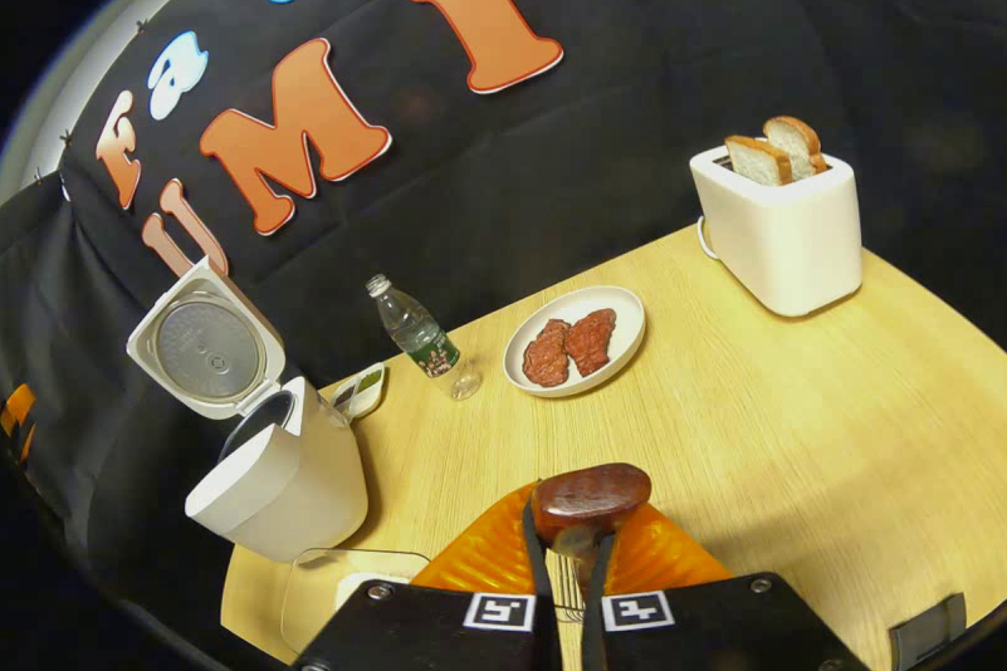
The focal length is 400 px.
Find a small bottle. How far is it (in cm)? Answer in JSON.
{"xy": [424, 343], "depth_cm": 49.0}
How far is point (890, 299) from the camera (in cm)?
30.4
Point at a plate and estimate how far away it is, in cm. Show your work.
Position in the image: (575, 305)
Opposite edges: (507, 377), (643, 309)
Size in the image = sqrt((643 - 507)^2 + (377 - 309)^2) = 152 px
Physical size ≈ 19.6 cm
Distance from the camera = focal length * physical size / size in the image = 400 * 19.6 / 152 = 51.6 cm
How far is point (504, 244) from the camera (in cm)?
70.3
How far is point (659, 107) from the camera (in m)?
0.575
